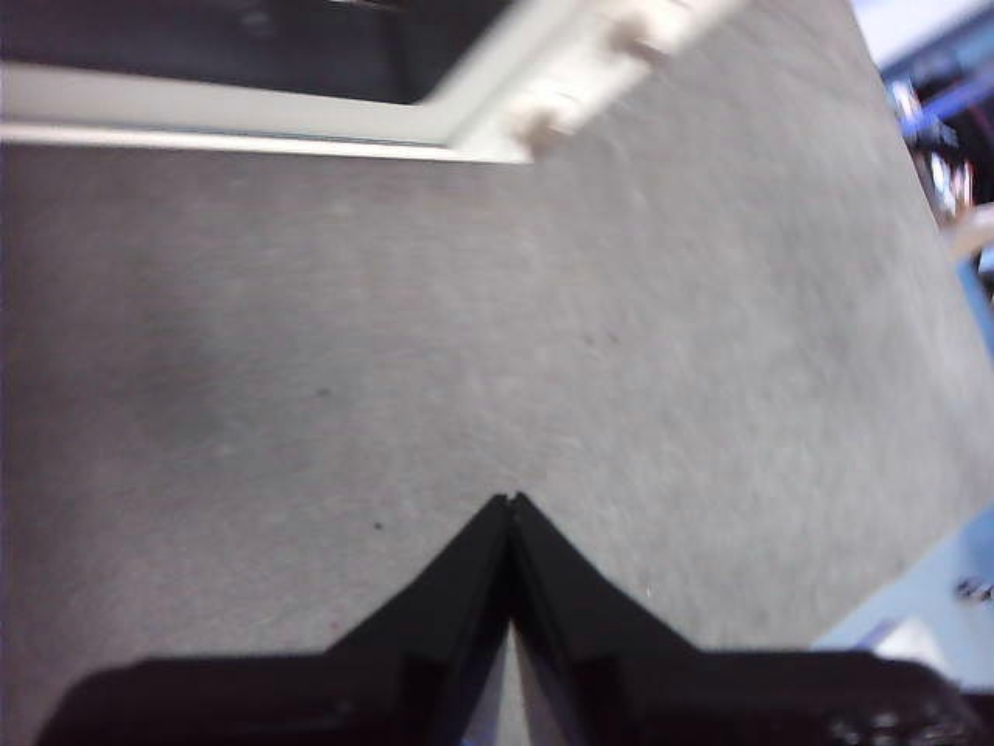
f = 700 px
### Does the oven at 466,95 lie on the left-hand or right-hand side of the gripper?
Left

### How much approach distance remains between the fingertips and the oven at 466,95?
273 mm

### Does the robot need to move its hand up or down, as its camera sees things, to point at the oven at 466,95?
Up

